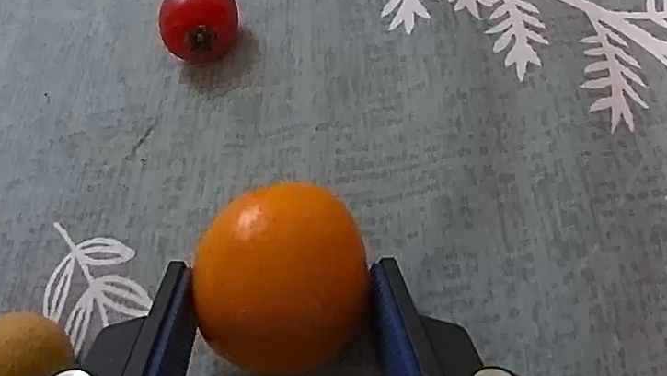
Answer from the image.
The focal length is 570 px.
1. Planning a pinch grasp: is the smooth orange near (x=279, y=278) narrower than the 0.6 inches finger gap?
no
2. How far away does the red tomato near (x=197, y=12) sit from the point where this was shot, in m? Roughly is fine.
0.19 meters
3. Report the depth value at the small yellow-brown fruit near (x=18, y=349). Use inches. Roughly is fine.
5 inches
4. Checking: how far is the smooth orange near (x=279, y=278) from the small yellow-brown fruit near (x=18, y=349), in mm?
74 millimeters
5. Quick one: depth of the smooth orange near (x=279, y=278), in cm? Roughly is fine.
10 centimeters
